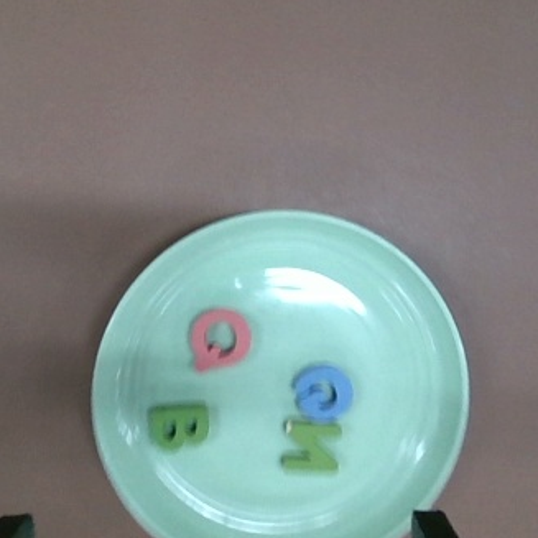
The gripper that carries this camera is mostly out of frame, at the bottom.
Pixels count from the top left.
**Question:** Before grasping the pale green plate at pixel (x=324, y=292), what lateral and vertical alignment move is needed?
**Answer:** The move is 45 mm to the right and 37 mm up.

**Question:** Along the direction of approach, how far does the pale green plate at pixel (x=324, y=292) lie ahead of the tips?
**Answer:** 190 mm ahead.

